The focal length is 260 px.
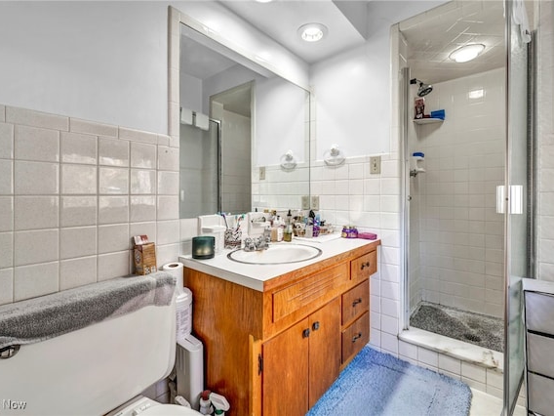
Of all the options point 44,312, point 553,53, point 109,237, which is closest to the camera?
point 44,312

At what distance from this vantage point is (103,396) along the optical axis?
0.85m

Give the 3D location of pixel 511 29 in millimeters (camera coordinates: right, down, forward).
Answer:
(910, -689, 983)

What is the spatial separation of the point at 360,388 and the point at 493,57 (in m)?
2.46

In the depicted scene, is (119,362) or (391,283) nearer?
(119,362)

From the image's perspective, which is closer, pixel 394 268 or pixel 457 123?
pixel 394 268

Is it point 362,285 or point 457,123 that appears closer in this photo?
point 362,285

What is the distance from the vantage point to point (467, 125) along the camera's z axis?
226 cm

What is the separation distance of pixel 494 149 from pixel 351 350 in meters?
2.03

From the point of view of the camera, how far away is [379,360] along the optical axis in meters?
1.65

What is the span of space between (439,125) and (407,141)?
40.6 inches

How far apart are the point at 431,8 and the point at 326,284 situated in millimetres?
1732

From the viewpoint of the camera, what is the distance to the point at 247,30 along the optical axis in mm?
1590

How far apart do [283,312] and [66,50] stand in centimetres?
122

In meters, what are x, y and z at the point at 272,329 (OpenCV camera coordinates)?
(-0.01, 0.45, 0.96)

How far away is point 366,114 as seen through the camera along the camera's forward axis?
1.77 meters

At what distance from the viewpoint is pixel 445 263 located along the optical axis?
7.82ft

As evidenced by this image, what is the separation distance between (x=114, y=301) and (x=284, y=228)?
3.44 ft

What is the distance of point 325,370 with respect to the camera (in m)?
1.26

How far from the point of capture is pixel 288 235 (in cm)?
167

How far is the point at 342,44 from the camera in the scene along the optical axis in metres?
1.81

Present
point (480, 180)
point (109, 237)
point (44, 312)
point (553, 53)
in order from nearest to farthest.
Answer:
point (44, 312) → point (109, 237) → point (553, 53) → point (480, 180)

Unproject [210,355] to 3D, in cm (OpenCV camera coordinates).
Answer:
(-28, 63, 111)
